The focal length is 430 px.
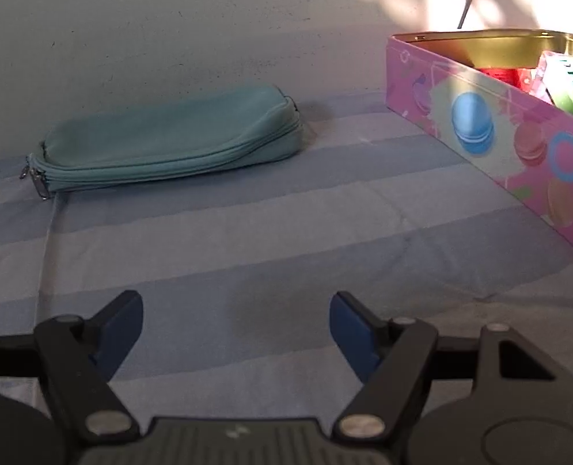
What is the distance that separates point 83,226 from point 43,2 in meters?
0.229

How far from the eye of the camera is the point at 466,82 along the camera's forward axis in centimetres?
27.6

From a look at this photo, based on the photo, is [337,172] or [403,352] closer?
[403,352]

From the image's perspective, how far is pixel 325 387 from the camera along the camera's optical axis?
0.539 ft

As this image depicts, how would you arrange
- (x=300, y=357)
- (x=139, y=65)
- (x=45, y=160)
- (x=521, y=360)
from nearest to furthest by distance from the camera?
(x=521, y=360) < (x=300, y=357) < (x=45, y=160) < (x=139, y=65)

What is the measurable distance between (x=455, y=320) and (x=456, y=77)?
0.189 metres

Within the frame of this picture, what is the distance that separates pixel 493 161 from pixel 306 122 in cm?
17.6

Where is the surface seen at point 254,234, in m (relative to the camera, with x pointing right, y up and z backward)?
(-0.018, -0.001, -0.246)

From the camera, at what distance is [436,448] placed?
0.190ft

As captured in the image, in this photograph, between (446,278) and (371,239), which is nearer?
(446,278)

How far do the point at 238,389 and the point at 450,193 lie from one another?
185 mm

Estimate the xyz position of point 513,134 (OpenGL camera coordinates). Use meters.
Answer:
(0.148, 0.059, -0.245)

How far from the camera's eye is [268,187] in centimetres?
28.8

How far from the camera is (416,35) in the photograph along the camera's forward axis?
388 millimetres

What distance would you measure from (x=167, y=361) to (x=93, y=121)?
248 millimetres

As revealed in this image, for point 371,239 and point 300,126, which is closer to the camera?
point 371,239

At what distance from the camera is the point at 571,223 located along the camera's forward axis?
21.3cm

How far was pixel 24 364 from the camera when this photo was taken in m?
0.082

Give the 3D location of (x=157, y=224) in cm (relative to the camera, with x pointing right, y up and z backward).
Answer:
(-8.0, 0.4, -26.0)

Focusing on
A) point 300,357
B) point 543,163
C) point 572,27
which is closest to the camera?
point 300,357

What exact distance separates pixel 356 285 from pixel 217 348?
74 millimetres

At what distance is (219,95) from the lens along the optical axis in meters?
0.363

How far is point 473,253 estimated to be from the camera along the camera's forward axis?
220mm
